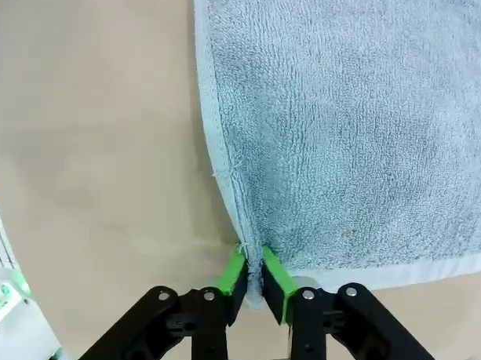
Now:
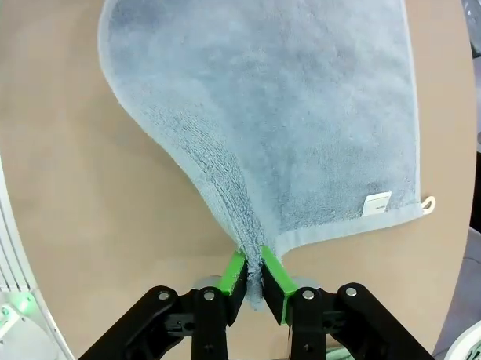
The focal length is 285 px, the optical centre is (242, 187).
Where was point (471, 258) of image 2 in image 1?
out of view
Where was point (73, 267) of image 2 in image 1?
[77, 280]
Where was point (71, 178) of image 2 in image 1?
[74, 136]
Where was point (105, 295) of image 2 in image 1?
hidden
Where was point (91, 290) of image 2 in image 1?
[105, 313]
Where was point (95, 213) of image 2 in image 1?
[115, 203]
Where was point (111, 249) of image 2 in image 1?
[139, 264]
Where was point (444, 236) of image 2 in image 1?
out of view
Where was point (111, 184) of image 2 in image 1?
[147, 154]
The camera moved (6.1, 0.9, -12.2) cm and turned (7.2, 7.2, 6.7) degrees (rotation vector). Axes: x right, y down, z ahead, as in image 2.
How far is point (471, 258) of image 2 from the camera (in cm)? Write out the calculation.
In image 1: out of view, so can't triangulate
Depth by eye ≈ 143.2 cm
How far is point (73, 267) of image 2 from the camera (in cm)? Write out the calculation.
In image 1: (77, 280)
Lens distortion: too large to triangulate
Depth by eye ≈ 26.2 cm
